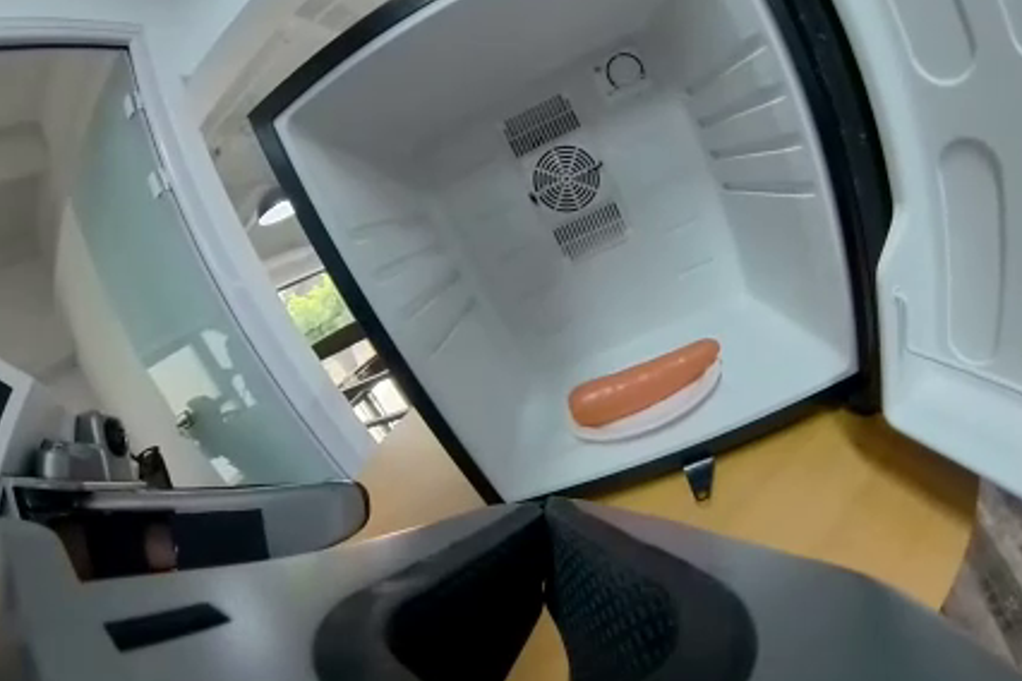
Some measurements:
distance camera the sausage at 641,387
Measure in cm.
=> Approximately 36.8 cm.
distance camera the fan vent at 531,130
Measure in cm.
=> Approximately 41.3 cm.
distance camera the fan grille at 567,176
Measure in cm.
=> Approximately 42.9 cm.
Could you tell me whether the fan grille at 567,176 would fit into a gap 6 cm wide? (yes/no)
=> No
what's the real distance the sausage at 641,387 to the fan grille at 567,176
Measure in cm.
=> It comes to 26.7 cm.
